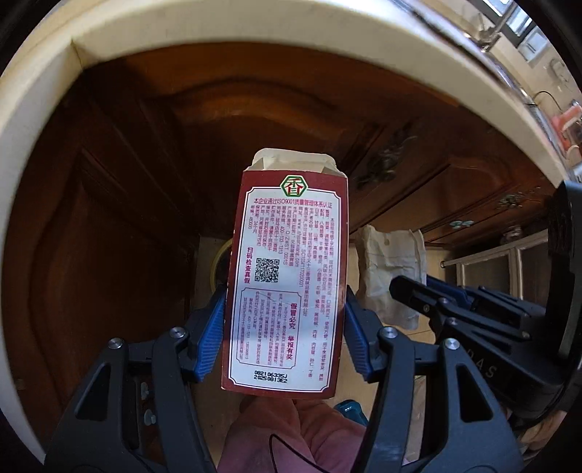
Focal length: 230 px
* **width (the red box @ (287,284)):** 2.2 in
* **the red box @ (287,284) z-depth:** 4.0 in
